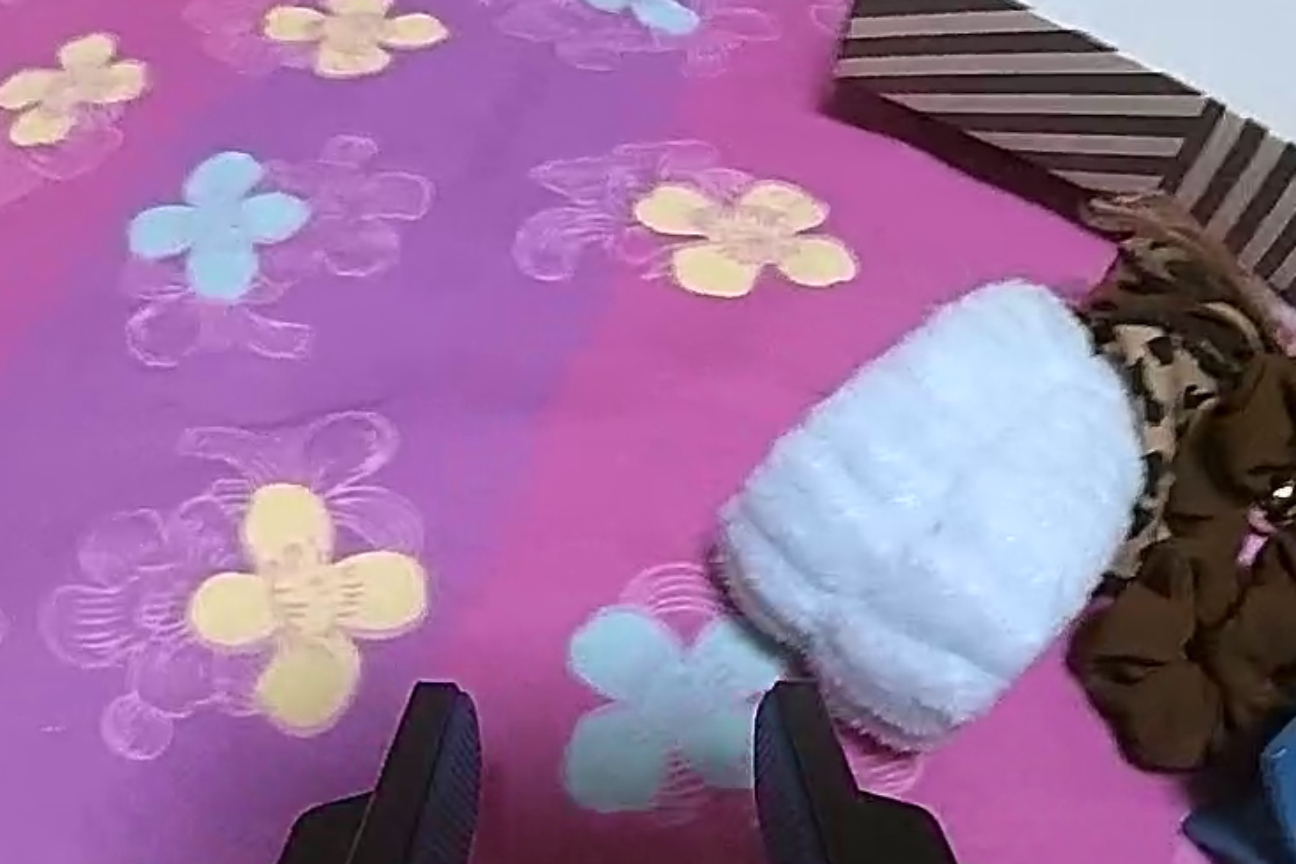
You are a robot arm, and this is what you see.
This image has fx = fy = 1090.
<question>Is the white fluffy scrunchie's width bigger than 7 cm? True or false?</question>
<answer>False</answer>
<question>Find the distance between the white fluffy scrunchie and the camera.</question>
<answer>14.4 cm</answer>
